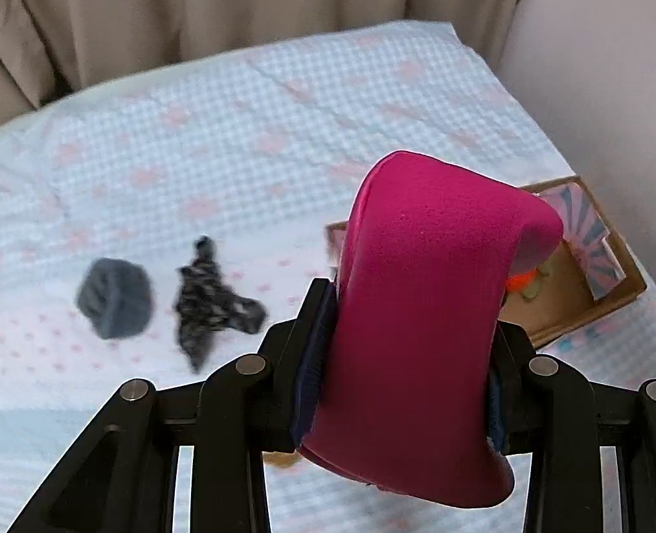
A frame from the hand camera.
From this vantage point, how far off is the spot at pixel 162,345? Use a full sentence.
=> The spot at pixel 162,345 has a depth from the camera of 45.7 centimetres.
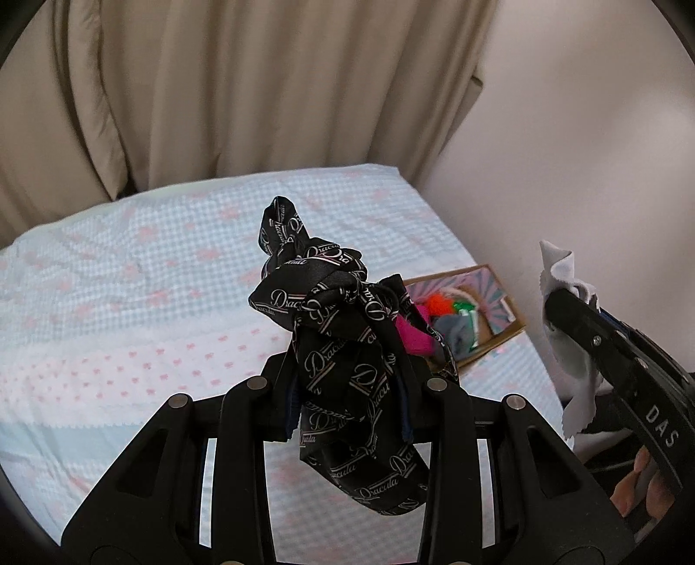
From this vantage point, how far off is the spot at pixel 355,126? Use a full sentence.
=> The spot at pixel 355,126 has a depth from the camera of 73.6 centimetres.
